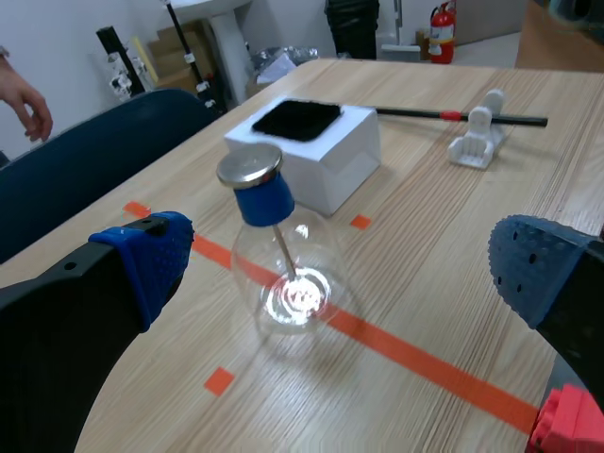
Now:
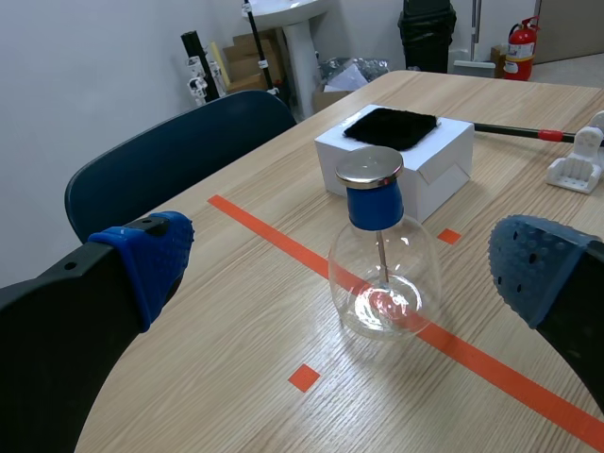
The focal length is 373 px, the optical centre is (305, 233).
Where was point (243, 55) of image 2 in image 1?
[169, 49]
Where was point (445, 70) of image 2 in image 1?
[374, 55]
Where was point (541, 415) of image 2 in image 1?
[438, 386]
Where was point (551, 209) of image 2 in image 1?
[453, 186]
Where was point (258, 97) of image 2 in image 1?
[170, 96]
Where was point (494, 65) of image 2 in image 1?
[419, 48]
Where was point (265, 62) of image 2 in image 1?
[191, 56]
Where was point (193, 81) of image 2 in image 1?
[116, 80]
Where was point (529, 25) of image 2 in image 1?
[448, 9]
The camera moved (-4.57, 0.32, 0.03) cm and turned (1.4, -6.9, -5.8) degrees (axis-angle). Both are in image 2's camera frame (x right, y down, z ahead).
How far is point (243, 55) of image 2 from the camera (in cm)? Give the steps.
Match in image 1: (169, 49)
Lens distortion: small
Corrected for the turn = (169, 49) rotated by (-1.4, 6.9, 5.8) degrees = (237, 56)
Disparity in x = 237 - 243 = -6 px, too small to triangulate
Depth ≈ 237.4 cm
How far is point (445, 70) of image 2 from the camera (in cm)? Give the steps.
Match in image 1: (374, 55)
Lens distortion: small
Corrected for the turn = (374, 55) rotated by (-1.4, 6.9, 5.8) degrees = (438, 71)
Disparity in x = 438 - 445 = -7 px, too small to triangulate
Depth ≈ 225.5 cm
